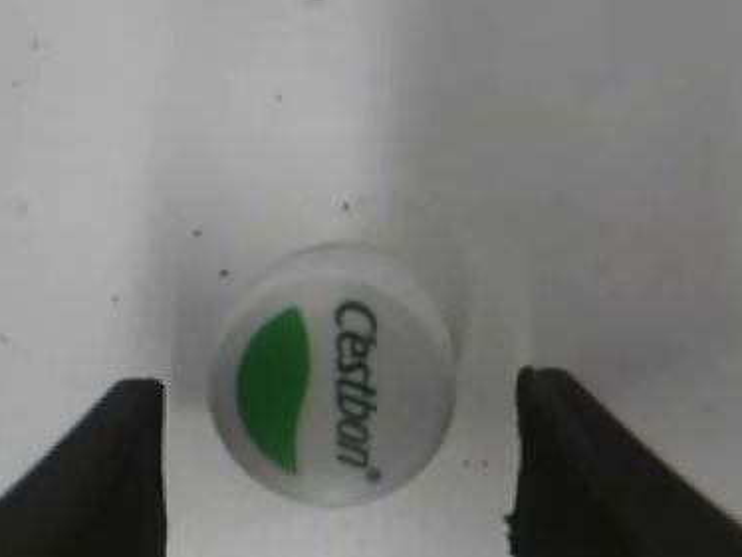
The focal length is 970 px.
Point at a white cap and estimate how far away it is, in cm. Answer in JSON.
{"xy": [330, 375], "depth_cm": 11.1}
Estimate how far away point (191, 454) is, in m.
0.140
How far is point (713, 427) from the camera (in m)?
0.130
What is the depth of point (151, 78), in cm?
12.9
